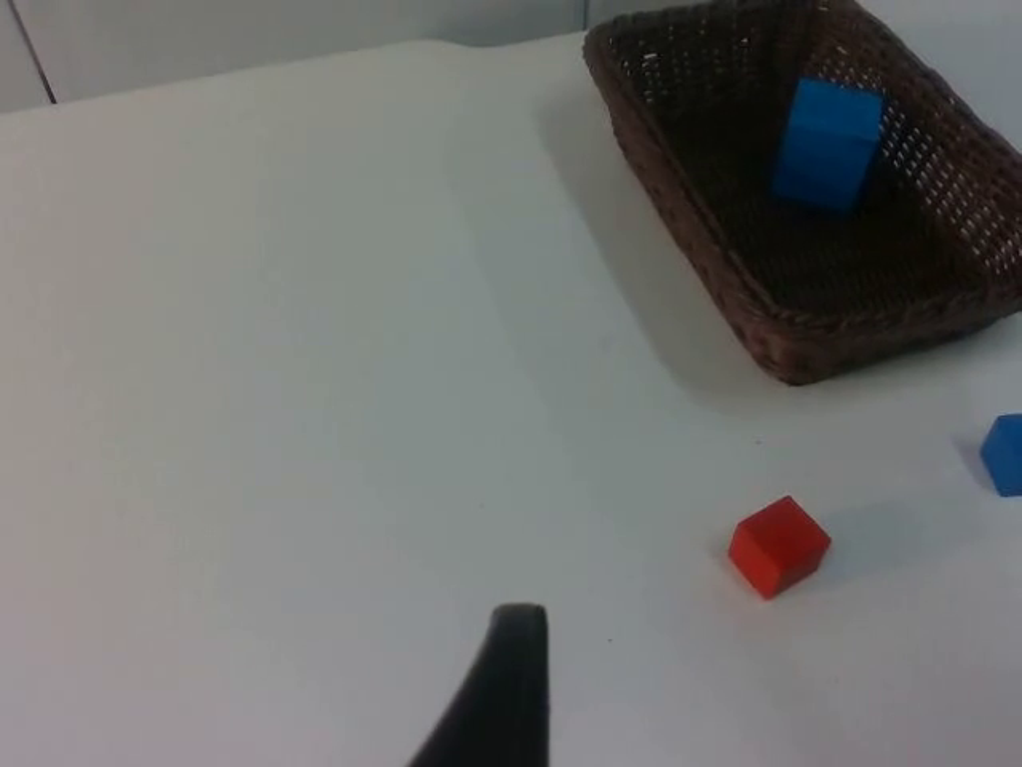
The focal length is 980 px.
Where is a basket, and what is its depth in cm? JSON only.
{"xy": [824, 294], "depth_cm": 54.8}
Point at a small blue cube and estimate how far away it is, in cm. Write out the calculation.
Pixel: (832, 136)
Opposite edges: (815, 204), (844, 88)
Apparent span = sqrt((844 - 815)^2 + (204 - 88)^2) = 120 px
Real span: about 6.7 cm
Distance = focal length * real span / apparent span = 980 * 6.7 / 120 = 54.7 cm
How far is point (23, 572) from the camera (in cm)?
45.0
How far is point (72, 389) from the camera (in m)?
0.520
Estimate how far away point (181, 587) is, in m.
0.445
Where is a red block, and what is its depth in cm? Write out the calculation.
Pixel: (778, 547)
Opposite edges: (743, 574), (811, 519)
Apparent span = sqrt((811 - 743)^2 + (574 - 519)^2) = 87 px
Real span: about 3.9 cm
Distance = focal length * real span / apparent span = 980 * 3.9 / 87 = 43.9 cm
